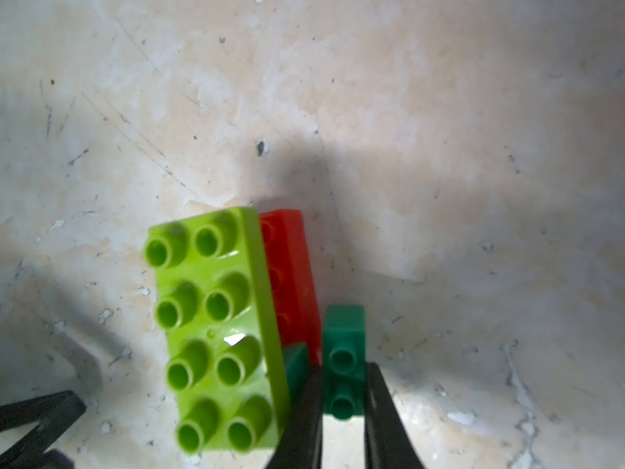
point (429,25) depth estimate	3.9 inches
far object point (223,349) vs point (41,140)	point (41,140)
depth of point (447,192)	3.9 inches
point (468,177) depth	3.8 inches
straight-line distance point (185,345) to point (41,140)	6.3 inches
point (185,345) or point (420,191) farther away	point (420,191)
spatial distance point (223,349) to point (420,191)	3.4 inches
